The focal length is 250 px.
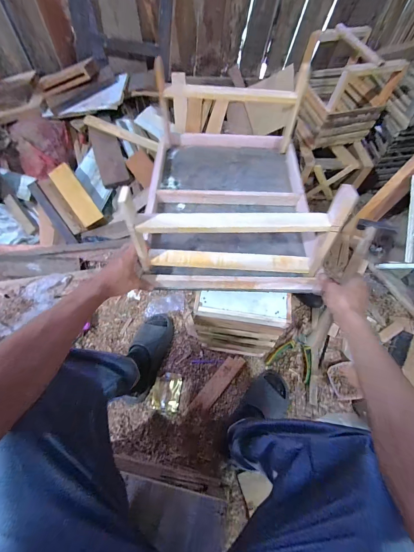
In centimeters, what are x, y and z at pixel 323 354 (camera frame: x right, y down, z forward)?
(34.6, 23.4, 76.0)

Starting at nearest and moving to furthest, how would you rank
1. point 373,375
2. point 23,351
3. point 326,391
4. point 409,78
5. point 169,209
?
1. point 23,351
2. point 373,375
3. point 169,209
4. point 326,391
5. point 409,78

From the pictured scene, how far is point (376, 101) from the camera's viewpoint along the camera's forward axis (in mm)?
870

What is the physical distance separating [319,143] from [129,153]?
0.729 m

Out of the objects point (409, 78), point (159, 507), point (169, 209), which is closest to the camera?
point (159, 507)

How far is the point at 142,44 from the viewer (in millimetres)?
1060

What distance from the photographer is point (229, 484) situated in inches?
24.57

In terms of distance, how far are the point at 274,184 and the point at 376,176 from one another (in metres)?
0.772

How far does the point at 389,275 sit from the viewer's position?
908mm

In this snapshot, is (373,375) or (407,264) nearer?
(373,375)

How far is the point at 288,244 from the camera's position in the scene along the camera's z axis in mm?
586

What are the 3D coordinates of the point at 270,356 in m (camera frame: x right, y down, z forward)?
(0.191, 0.244, 0.770)

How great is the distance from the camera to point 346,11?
3.369 ft

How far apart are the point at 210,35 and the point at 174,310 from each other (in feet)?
3.808

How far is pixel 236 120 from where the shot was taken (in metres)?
1.070

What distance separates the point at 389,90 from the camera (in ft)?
2.721

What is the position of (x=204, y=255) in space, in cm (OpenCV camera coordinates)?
(-0.5, -4.2, 51.0)

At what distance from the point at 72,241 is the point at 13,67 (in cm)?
77.5

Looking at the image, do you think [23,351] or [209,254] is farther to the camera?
[209,254]

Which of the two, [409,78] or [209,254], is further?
[409,78]

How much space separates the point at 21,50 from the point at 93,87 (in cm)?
33.2

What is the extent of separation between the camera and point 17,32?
94.7 centimetres

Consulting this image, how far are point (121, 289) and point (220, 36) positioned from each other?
1.246 m
